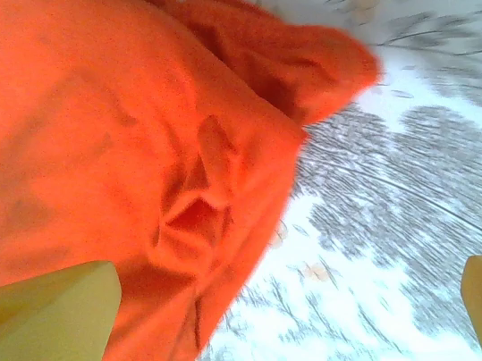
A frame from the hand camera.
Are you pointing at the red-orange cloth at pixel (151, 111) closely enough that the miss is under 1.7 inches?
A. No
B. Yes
A
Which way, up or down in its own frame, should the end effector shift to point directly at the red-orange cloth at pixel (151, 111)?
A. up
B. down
A
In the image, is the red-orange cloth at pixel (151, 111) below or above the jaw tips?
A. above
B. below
A
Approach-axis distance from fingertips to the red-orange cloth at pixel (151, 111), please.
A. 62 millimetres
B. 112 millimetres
A
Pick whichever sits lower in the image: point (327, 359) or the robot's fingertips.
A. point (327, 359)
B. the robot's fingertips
A
